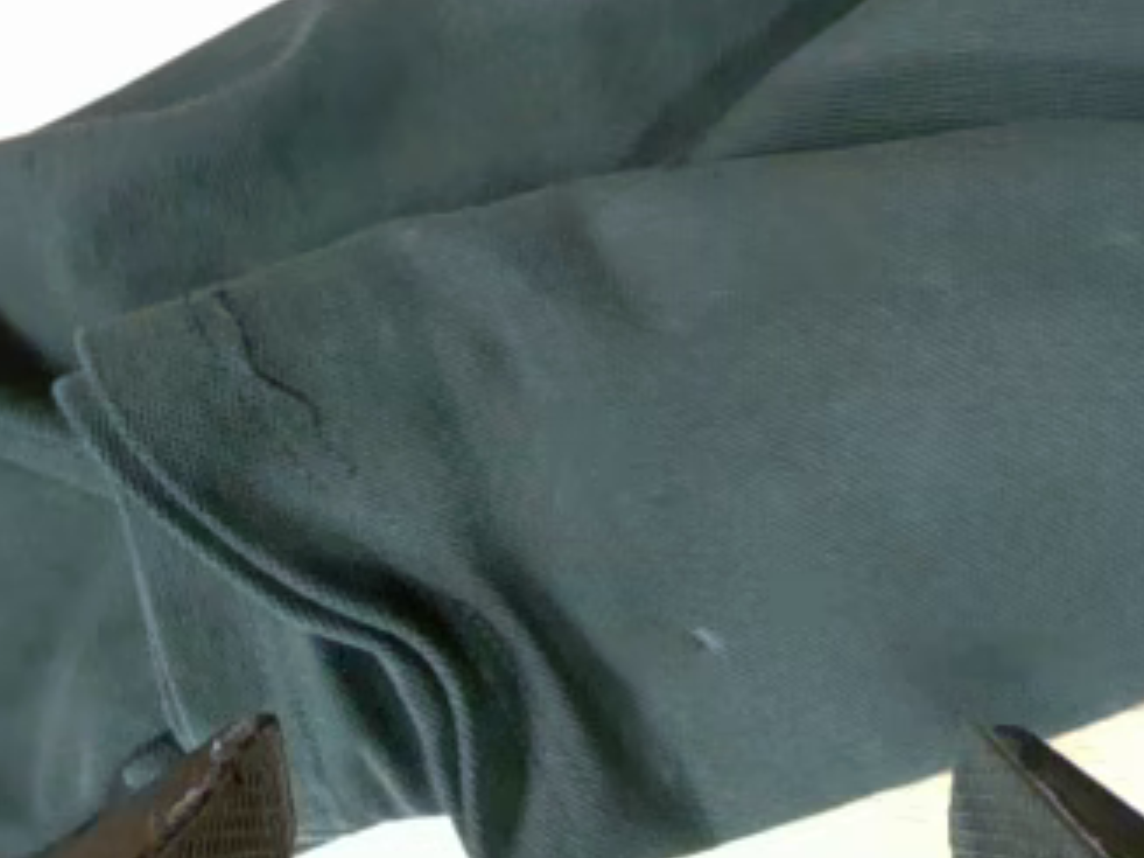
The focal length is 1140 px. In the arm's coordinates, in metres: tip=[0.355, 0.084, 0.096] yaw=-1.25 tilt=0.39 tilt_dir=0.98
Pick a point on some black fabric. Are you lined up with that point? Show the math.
Black fabric: pixel (802, 267)
Spot straight below the gripper: (786, 505)
Error right in the picture ~ 0.002 m
Error up in the picture ~ 0.037 m
Picture right, in the arm's axes = (cos(yaw), sin(yaw)) = (cos(-1.25), sin(-1.25)) = (0.315, -0.949)
Picture up, in the arm's axes = (-sin(yaw), cos(yaw)) = (0.949, 0.315)
Move = error right * picture right + error up * picture up = 0.002 * (0.315, -0.949) + 0.037 * (0.949, 0.315) = (0.036, 0.010) m
Goal = tip + move = (0.355, 0.084) + (0.036, 0.010) = (0.391, 0.094) m
Length of the move = sqrt(0.036**2 + 0.010**2) = 0.037 m
Lined up (within 0.02 m)? 0.037 >= 0.02, so no
